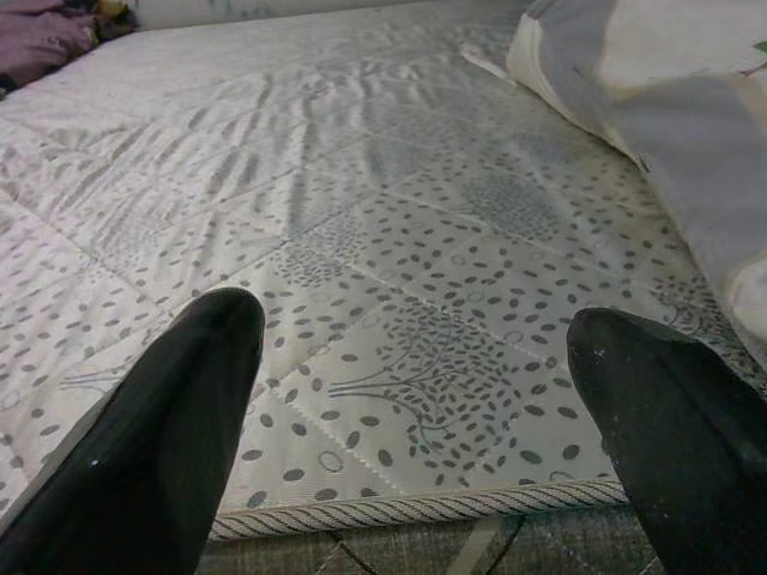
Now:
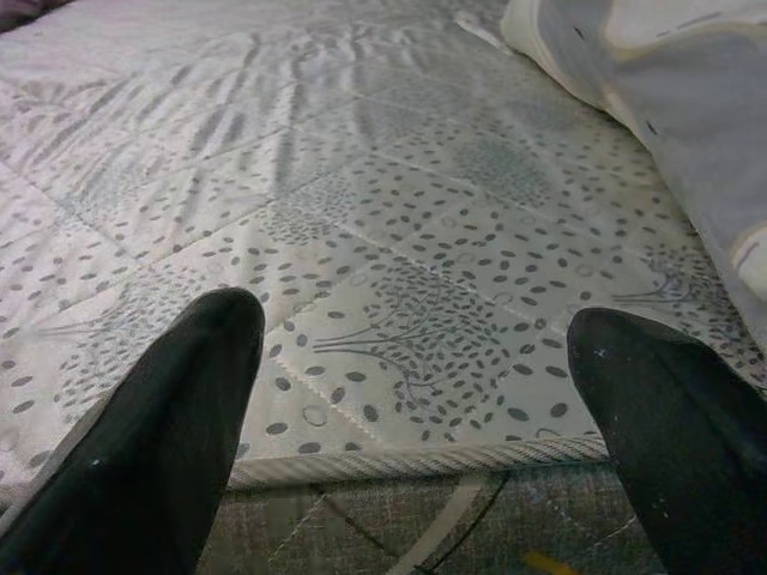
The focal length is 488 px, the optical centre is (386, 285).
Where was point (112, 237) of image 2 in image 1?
[133, 283]
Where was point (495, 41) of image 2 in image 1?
[500, 72]
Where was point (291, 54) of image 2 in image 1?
[303, 93]
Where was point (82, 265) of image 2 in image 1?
[105, 312]
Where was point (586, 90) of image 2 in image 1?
[591, 121]
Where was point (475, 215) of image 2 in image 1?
[483, 251]
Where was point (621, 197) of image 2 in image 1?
[629, 228]
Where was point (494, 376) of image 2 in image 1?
[506, 418]
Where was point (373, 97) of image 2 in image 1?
[382, 134]
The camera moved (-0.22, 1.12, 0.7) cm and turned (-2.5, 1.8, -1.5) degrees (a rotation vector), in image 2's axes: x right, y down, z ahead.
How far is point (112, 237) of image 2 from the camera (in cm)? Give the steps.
Same point in image 1: (133, 283)
Lens distortion: small
With the camera's turn undone = (133, 283) rotated by (2.5, -1.8, 1.5) degrees = (113, 255)
Parallax in y = 255 - 237 = 18 px
Pixels from centre = 255 - 285 = -30 px
Depth = (focal length × move down - pixels from centre × move ahead) / parallax = (488 × 1.12 - (-30) × 0.7) / 18 = (546.56 - (-21)) / 18 = 567.56 / 18 = 31.5 cm
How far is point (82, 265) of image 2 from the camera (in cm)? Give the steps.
Same point in image 1: (105, 312)
Lens distortion: small
With the camera's turn undone = (105, 312) rotated by (2.5, -1.8, 1.5) degrees = (84, 283)
Parallax in y = 283 - 265 = 18 px
Pixels from centre = 283 - 285 = -2 px
Depth = (focal length × move down - pixels from centre × move ahead) / parallax = (488 × 1.12 - (-2) × 0.7) / 18 = (546.56 - (-1.4)) / 18 = 547.96 / 18 = 30.4 cm
